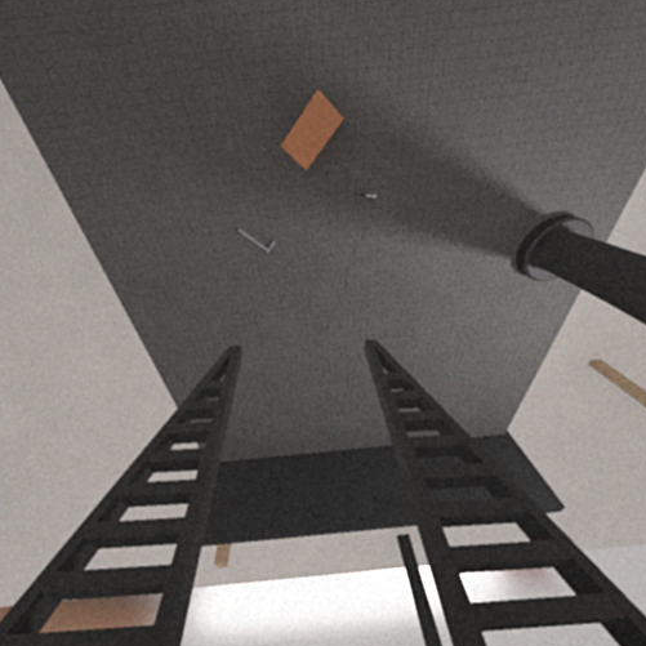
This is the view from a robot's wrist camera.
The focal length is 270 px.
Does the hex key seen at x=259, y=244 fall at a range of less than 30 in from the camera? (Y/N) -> Y.
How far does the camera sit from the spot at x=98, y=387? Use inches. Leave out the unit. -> 54.3
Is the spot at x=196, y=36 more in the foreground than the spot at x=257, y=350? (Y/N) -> Y.
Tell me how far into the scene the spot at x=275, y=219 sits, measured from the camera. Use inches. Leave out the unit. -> 13.6
